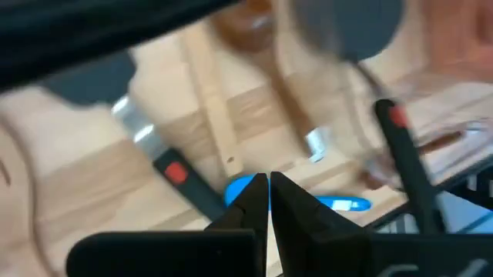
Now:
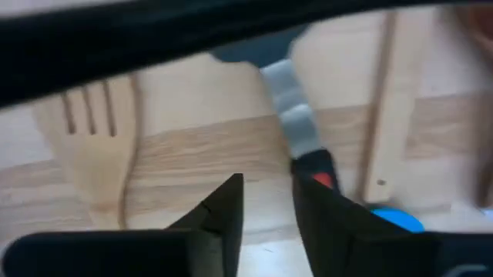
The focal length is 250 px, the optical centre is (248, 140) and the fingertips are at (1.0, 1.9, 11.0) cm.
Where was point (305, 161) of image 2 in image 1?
[160, 163]
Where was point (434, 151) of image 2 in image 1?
[261, 128]
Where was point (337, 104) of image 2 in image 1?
[179, 114]
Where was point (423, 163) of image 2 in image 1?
[257, 138]
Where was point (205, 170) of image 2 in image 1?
[96, 190]
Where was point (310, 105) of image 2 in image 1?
[156, 122]
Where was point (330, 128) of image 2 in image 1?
[182, 132]
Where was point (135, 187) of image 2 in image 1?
[45, 219]
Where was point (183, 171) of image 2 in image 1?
[80, 195]
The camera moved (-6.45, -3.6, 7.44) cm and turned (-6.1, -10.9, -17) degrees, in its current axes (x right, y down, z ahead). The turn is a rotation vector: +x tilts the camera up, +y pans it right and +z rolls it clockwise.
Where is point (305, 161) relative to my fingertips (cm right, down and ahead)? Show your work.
Same point in image 1: (160, 163)
Lens distortion: small
Corrected for the turn = (160, 163) rotated by (6.1, 10.9, 17) degrees = (211, 118)
Parallax in x = 211 - 305 = -94 px
Pixels from centre = 211 - 248 = -37 px
Depth = (focal length × move right - pixels from centre × move ahead) / parallax = (250 × (-6.45) - (-37) × 7.44) / (-94) = (-1612.5 - (-275.28)) / (-94) = -1337.22 / (-94) = 14.2 cm
Right of the camera = (x - centre x) × depth / focal length = (305 - 248) × 14.2 / 250 = 3.2 cm
Down from the camera = (y - centre y) × depth / focal length = (161 - 140) × 14.2 / 250 = 1.2 cm
Offset = (right, down, depth) - fingertips = (3.2, 1.2, 14.2) - (1.0, 1.9, 11.0) = (2.2, -0.7, 3.2) cm
Between the fingers? no
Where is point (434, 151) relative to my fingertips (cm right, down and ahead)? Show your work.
Same point in image 1: (261, 128)
Lens distortion: small
Corrected for the turn = (261, 128) rotated by (6.1, 10.9, 17) degrees = (317, 112)
Parallax in x = 317 - 434 = -117 px
Pixels from centre = 317 - 248 = 69 px
Depth = (focal length × move right - pixels from centre × move ahead) / parallax = (250 × (-6.45) - 69 × 7.44) / (-117) = (-1612.5 - 513.36) / (-117) = -2125.86 / (-117) = 18.2 cm
Right of the camera = (x - centre x) × depth / focal length = (434 - 248) × 18.2 / 250 = 13.5 cm
Down from the camera = (y - centre y) × depth / focal length = (151 - 140) × 18.2 / 250 = 0.8 cm
Offset = (right, down, depth) - fingertips = (13.5, 0.8, 18.2) - (1.0, 1.9, 11.0) = (12.5, -1.1, 7.2) cm
Between the fingers? no
